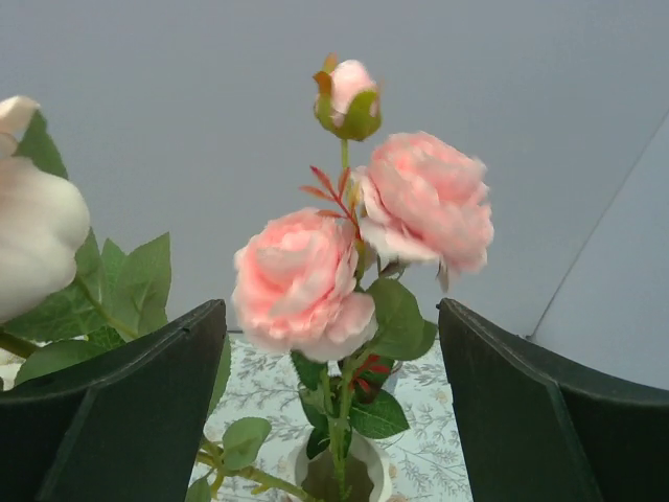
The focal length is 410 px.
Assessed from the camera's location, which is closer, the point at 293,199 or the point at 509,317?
the point at 293,199

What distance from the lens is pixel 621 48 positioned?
0.37 m

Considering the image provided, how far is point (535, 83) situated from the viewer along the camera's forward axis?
1.299ft

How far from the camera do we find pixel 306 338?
0.18m

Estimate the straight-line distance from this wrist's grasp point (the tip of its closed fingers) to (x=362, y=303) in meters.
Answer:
0.05

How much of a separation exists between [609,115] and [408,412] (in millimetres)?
422

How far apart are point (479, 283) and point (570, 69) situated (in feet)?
0.96

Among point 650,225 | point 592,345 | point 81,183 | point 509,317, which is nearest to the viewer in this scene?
point 650,225

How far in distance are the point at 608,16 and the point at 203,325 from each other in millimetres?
431

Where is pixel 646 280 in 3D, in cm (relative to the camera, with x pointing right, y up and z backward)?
(33.0, -2.7, -43.0)

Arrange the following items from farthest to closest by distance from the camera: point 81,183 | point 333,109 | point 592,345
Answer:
point 592,345 → point 81,183 → point 333,109

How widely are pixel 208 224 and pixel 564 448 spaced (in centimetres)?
49.3

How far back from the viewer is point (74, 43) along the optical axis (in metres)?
0.38

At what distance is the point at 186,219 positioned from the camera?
0.51 metres

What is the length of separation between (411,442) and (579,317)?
0.28 m

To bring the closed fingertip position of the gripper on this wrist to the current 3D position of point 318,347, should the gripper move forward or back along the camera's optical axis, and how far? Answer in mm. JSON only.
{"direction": "forward", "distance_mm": 40}

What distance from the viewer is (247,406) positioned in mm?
550

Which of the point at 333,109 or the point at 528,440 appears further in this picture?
the point at 333,109

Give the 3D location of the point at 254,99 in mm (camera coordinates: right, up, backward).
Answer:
(-80, 156, -410)

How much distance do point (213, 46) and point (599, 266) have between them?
1.644 feet

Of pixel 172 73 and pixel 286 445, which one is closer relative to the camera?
pixel 172 73

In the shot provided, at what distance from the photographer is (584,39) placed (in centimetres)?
36.9

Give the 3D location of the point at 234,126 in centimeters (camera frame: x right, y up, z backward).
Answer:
(-10.5, 13.5, -42.8)

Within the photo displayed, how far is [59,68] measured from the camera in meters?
0.39

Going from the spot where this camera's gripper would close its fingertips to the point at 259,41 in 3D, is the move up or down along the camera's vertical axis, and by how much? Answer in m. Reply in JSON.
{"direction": "up", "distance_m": 0.216}

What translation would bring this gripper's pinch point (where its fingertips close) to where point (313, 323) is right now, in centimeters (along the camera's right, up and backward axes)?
(-0.8, -1.0, -2.8)

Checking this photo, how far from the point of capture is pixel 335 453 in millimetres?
274
